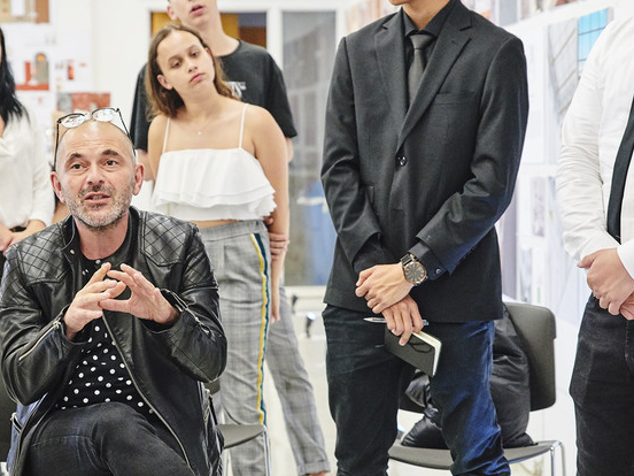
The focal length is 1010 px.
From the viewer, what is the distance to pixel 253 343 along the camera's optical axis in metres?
3.16

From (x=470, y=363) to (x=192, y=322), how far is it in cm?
70

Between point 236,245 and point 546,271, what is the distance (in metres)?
1.50

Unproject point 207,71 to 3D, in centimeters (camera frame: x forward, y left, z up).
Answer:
(319, 35, 53)

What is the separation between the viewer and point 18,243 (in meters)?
2.43

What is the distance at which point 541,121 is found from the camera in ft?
13.4

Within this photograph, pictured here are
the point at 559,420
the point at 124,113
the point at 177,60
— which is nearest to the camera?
the point at 177,60

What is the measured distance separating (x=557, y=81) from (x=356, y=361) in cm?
186

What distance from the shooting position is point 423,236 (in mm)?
2425

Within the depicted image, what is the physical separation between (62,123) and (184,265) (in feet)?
1.58

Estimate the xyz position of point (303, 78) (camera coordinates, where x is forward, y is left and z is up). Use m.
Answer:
(9.10, 0.12, 1.44)

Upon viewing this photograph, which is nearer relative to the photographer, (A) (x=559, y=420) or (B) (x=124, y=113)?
(A) (x=559, y=420)

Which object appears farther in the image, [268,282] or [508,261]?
[508,261]

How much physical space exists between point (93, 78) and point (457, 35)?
21.1ft

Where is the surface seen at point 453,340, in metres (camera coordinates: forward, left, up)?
(2.51, -0.33, -0.25)

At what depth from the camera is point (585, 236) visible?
237 centimetres

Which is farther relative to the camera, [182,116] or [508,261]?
[508,261]

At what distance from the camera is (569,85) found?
3800 mm

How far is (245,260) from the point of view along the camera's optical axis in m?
3.14

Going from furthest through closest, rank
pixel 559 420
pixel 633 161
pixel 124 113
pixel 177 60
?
pixel 124 113
pixel 559 420
pixel 177 60
pixel 633 161

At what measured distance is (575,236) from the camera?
7.88 feet

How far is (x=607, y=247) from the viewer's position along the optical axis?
2.31m

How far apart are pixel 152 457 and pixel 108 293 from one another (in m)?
0.37
